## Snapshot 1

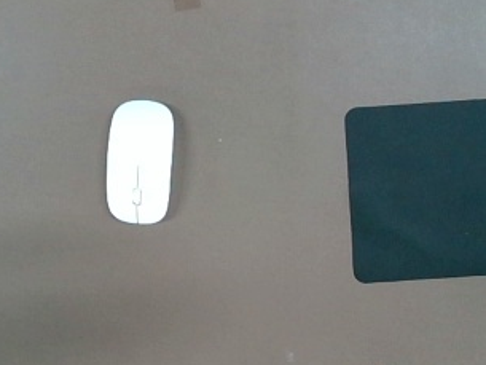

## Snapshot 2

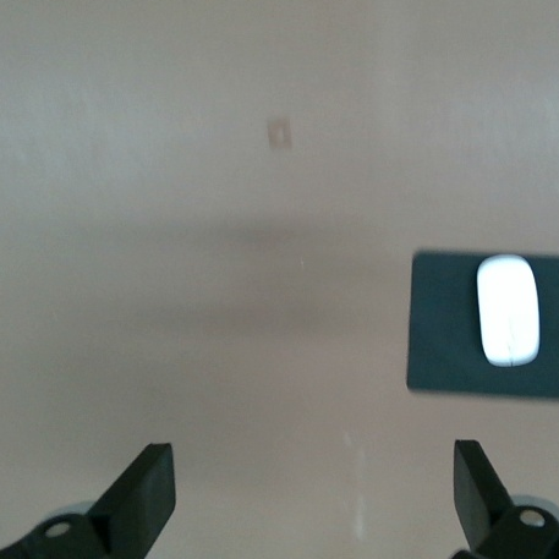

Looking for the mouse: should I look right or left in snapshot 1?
left
